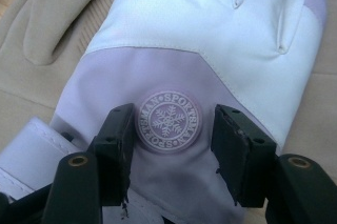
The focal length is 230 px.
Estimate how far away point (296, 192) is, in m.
0.055
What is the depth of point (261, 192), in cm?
7.3
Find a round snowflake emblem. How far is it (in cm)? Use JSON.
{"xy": [169, 120], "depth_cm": 9.8}
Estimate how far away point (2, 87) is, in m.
0.142
